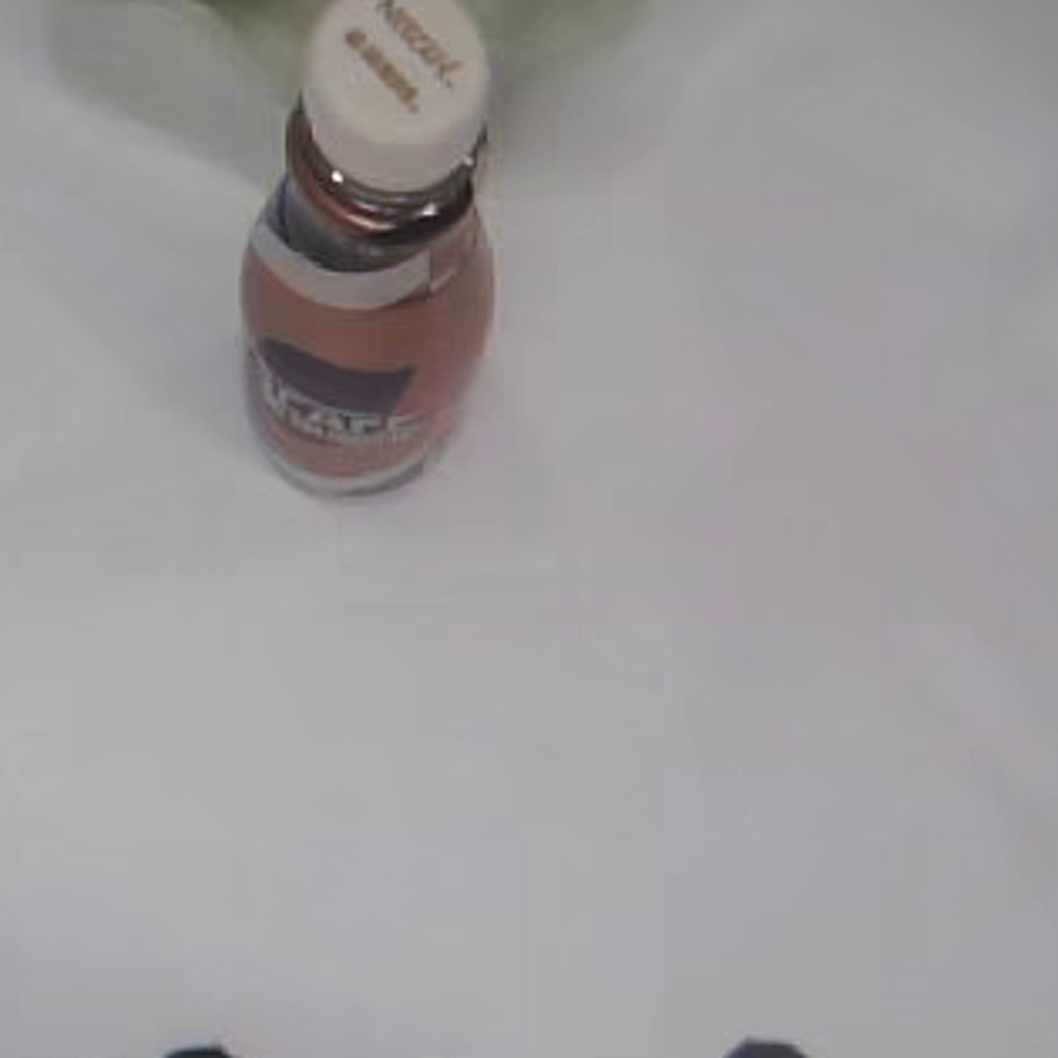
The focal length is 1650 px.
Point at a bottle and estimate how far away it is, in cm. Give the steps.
Pixel: (371, 263)
Endpoints: (253, 236), (485, 236)
Span in pixels = 485 - 253 = 232 px
Physical span ≈ 4.9 cm
Distance from the camera = focal length × physical span / span in pixels = 1650 × 4.9 / 232 = 34.8 cm
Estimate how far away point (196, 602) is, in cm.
43.3
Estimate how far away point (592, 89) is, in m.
0.467
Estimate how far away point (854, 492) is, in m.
0.457
